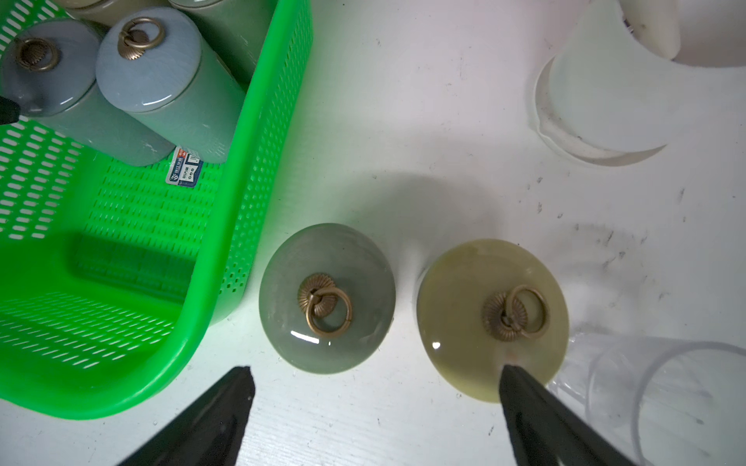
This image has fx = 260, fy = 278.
Q: How far must I push the gripper forward so the fingertips line up with the green canister at (327, 299)?
A: 4 centimeters
Q: Gripper needs to go left or right to reach the green canister at (327, 299)?
A: Left
